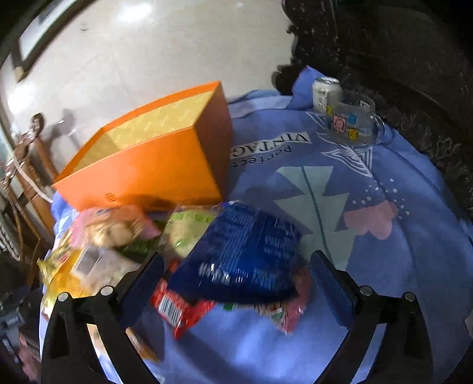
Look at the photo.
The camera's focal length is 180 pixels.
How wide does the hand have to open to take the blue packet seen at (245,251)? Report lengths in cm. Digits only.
8
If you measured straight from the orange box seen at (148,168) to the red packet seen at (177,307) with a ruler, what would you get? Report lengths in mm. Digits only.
149
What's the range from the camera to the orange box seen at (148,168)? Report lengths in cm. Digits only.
19
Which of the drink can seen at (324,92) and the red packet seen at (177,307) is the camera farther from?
drink can
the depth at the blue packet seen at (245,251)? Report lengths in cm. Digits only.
13
